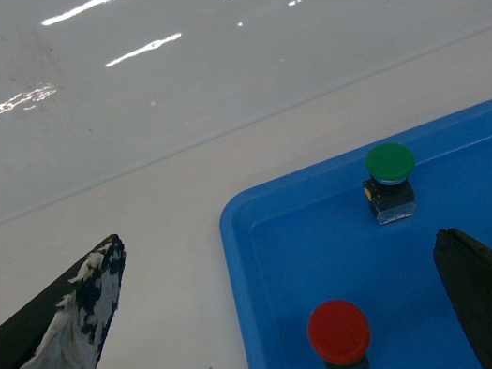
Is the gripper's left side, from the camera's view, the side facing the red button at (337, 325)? no
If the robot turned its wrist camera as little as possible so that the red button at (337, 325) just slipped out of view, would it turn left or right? left
